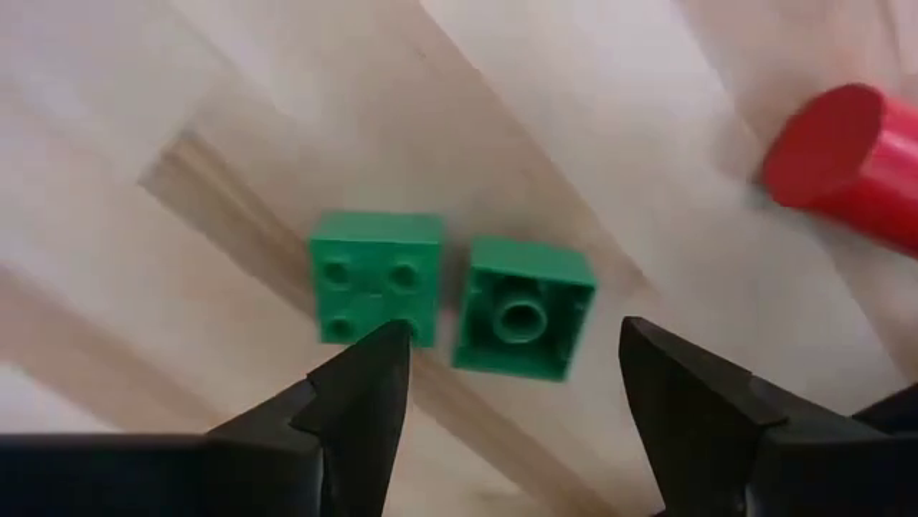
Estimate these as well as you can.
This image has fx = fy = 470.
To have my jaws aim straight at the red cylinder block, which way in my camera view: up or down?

up

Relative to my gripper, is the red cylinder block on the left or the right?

right

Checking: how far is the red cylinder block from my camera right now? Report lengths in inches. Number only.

3.8

